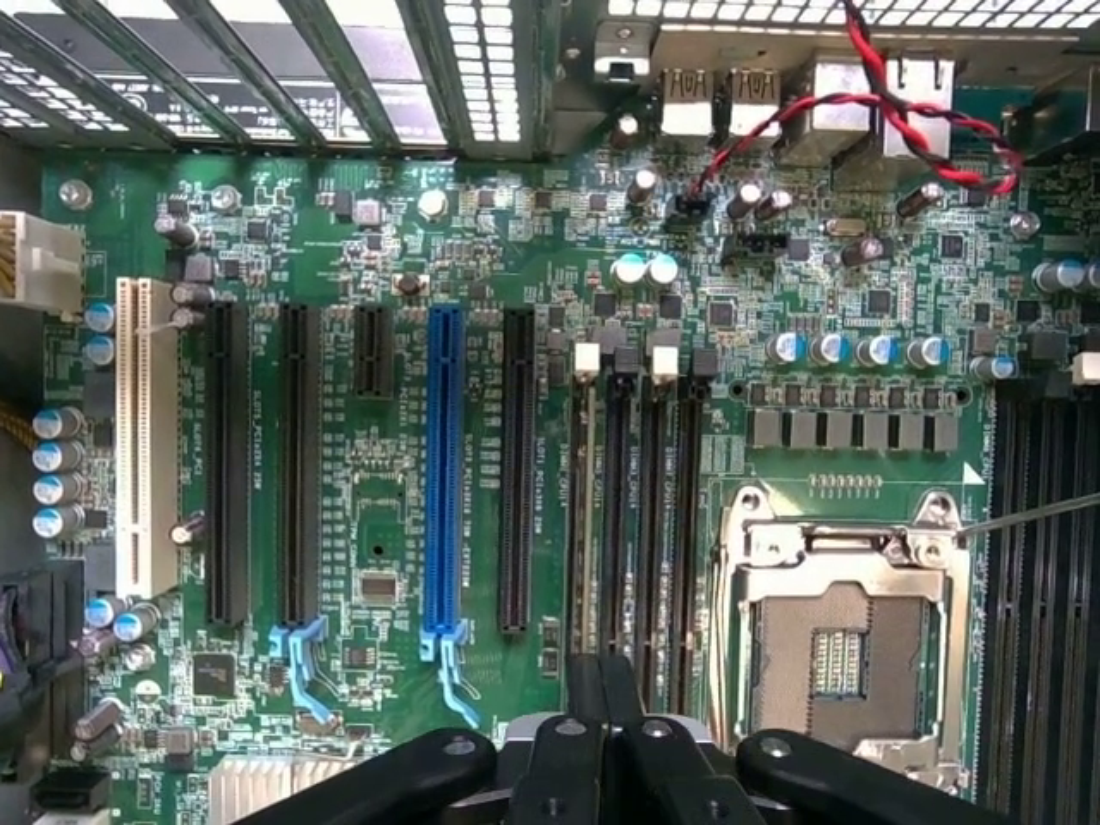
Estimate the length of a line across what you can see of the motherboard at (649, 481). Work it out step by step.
Actual span: about 27.3 cm
Opposite edges: (44, 491), (990, 476)
Span in pixels = sqrt((990 - 44)^2 + (491 - 476)^2) = 946 px
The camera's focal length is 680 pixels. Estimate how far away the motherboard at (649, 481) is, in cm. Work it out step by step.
Depth = focal length * actual span / span in pixels = 680 * 27.3 / 946 = 19.6 cm
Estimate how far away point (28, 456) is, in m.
0.195
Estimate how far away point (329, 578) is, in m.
0.199
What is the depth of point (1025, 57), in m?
0.167
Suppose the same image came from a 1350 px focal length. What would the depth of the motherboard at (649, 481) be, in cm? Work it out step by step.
Depth = focal length * actual span / span in pixels = 1350 * 27.3 / 946 = 39.0 cm
